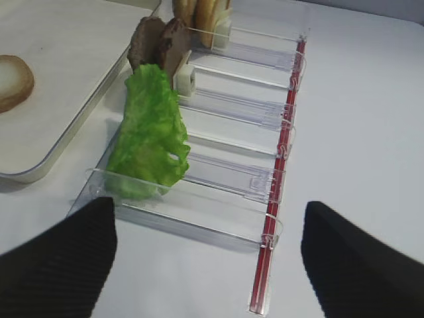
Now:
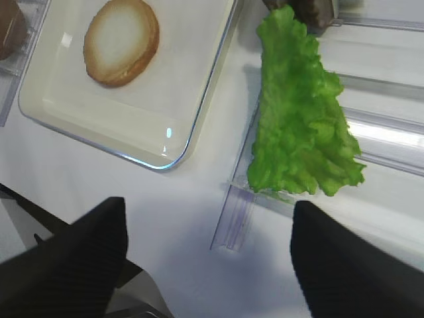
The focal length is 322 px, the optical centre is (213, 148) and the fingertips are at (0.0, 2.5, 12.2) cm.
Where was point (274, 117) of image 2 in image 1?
[133, 123]
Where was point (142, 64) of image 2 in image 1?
[10, 103]
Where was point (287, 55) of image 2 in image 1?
[146, 86]
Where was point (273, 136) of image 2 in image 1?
[130, 134]
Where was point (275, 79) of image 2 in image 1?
[136, 102]
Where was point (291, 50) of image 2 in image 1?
[149, 83]
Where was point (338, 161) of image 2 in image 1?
[173, 150]
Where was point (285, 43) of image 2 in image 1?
[145, 81]
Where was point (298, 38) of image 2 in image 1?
[155, 74]
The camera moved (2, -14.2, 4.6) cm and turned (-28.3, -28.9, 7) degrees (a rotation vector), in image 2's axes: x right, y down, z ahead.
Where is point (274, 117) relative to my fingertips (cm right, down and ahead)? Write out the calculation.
Same point in image 1: (133, 123)
Lens distortion: small
Without the rotation = (133, 123) rotated by (28.3, 28.9, -7) degrees = (288, -61)
Parallax in y = -61 − 117 = -178 px
Pixels from centre = -61 − 148 = -209 px
Depth = (focal length × move down − pixels from centre × move ahead) ÷ parallax = (322 × (-14.2) − (-209) × 4.6) ÷ (-178) = (-4572.4 − (-961.4)) ÷ (-178) = -3611 ÷ (-178) = 20.3 cm
Right of the camera = (x − centre x) × depth ÷ focal length = (274 − 213) × 20.3 ÷ 322 = 3.8 cm
Down from the camera = (y − centre y) × depth ÷ focal length = (117 − 148) × 20.3 ÷ 322 = -2.0 cm
From the fingertips = (right, down, depth) − fingertips = (3.8, -2.0, 20.3) − (0.0, 2.5, 12.2) = (3.8, -4.5, 8.1) cm
Would the fingertips close on that exact spot? no
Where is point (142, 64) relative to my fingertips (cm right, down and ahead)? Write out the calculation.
Same point in image 1: (10, 103)
Lens distortion: small
Without the rotation = (10, 103) rotated by (28.3, 28.9, -7) degrees = (166, -46)
Parallax in y = -46 − 64 = -110 px
Pixels from centre = -46 − 148 = -194 px
Depth = (focal length × move down − pixels from centre × move ahead) ÷ parallax = (322 × (-14.2) − (-194) × 4.6) ÷ (-110) = (-4572.4 − (-892.4)) ÷ (-110) = -3680 ÷ (-110) = 33.5 cm
Right of the camera = (x − centre x) × depth ÷ focal length = (142 − 213) × 33.5 ÷ 322 = -7.4 cm
Down from the camera = (y − centre y) × depth ÷ focal length = (64 − 148) × 33.5 ÷ 322 = -8.7 cm
From the fingertips = (right, down, depth) − fingertips = (-7.4, -8.7, 33.5) − (0.0, 2.5, 12.2) = (-7.4, -11.2, 21.3) cm
Would the fingertips close on that exact spot? no
